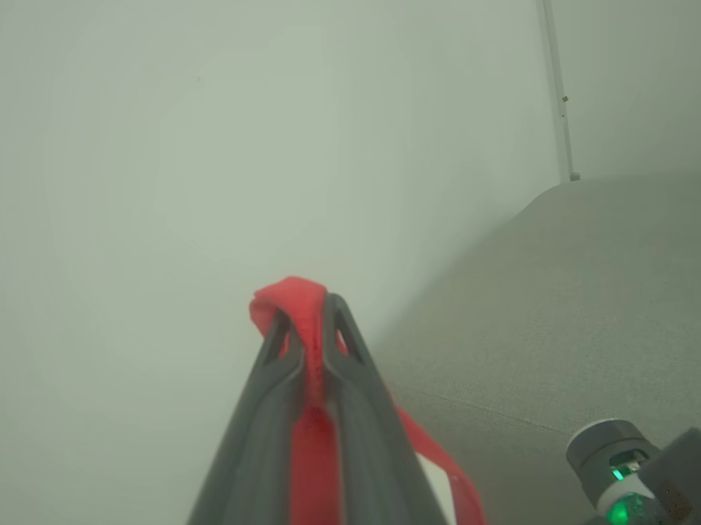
> How far is pixel (464, 417) from me, looking through this camera?
A. 30.0 centimeters B. 56.6 centimeters
B. 56.6 centimeters
> Can you measure pixel (651, 67) to pixel (567, 346)?
A. 117.1 centimeters B. 179.0 centimeters C. 273.6 centimeters
A. 117.1 centimeters
> Would pixel (651, 67) be more than 90 centimeters from the camera in this shot?
A. Yes B. No
A. Yes
> Tell me the distance between the camera and pixel (590, 254).
A. 47.2 centimeters B. 27.1 centimeters C. 82.3 centimeters
C. 82.3 centimeters
